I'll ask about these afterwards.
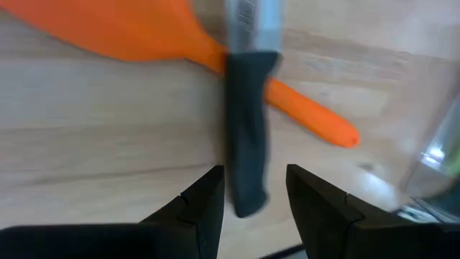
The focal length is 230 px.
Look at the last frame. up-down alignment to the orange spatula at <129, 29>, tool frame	2.4 in up
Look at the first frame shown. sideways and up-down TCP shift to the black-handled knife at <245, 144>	0.1 in to the left, 0.4 in up
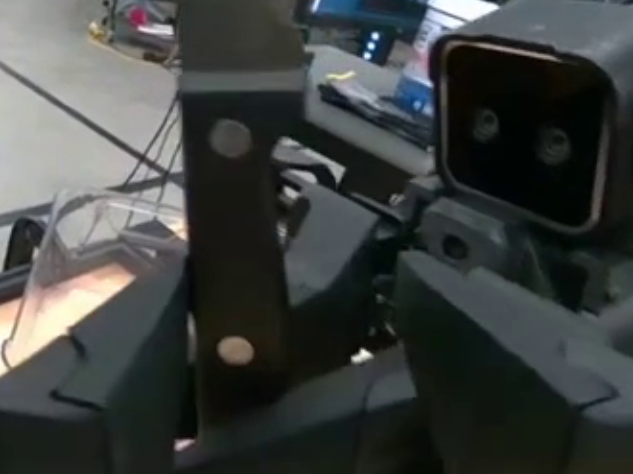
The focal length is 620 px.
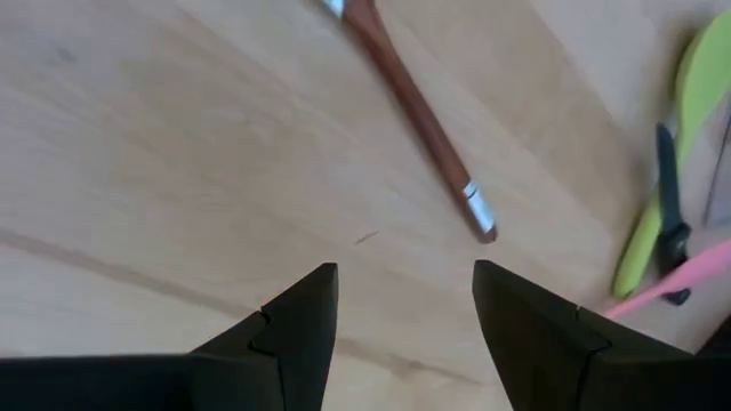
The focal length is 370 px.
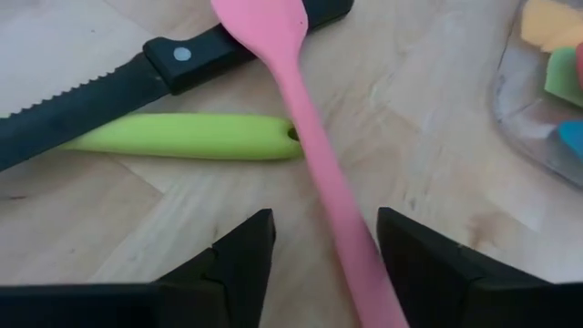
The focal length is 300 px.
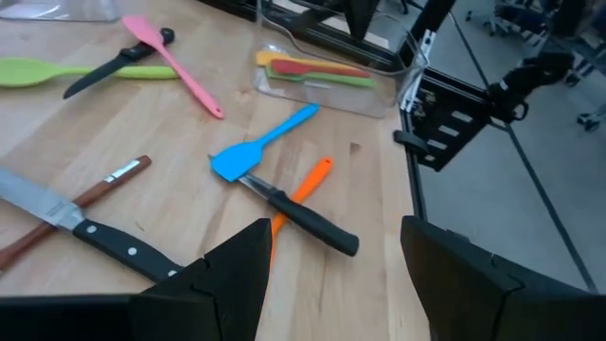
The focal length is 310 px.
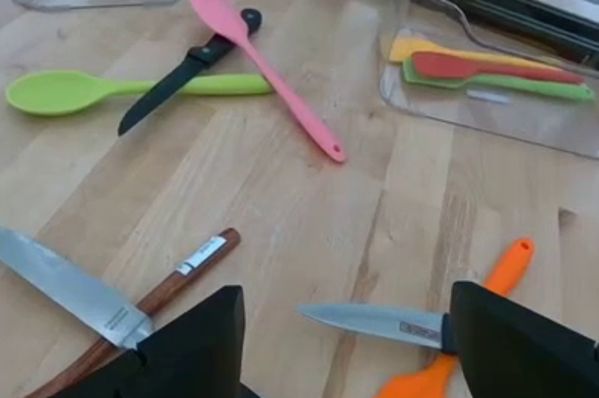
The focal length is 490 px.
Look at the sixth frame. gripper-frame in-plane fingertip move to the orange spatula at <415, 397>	2.1 in to the right, 5.0 in down
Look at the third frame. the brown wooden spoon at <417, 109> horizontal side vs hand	right
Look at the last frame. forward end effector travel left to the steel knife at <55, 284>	4.9 in
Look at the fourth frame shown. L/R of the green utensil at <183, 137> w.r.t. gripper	left
